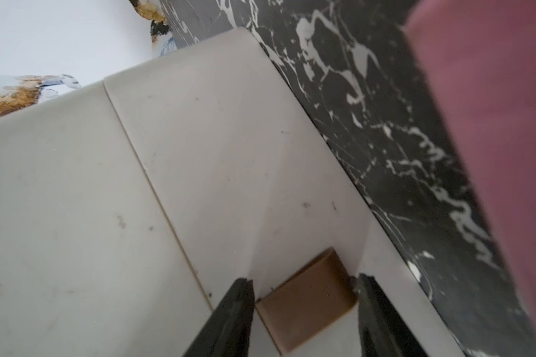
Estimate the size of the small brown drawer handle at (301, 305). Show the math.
Real size ≈ 3.7 cm
Edges: (267, 330), (347, 273)
Size in the image = √((347 − 267)² + (330 − 273)²) = 98 px
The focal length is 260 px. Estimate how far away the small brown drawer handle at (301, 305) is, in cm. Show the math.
Distance = focal length × real size / size in the image = 260 × 3.7 / 98 = 9.8 cm
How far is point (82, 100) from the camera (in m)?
0.115
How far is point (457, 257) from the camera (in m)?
0.087
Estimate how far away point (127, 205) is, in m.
0.104
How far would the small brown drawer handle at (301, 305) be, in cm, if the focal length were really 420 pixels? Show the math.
Distance = focal length × real size / size in the image = 420 × 3.7 / 98 = 15.9 cm
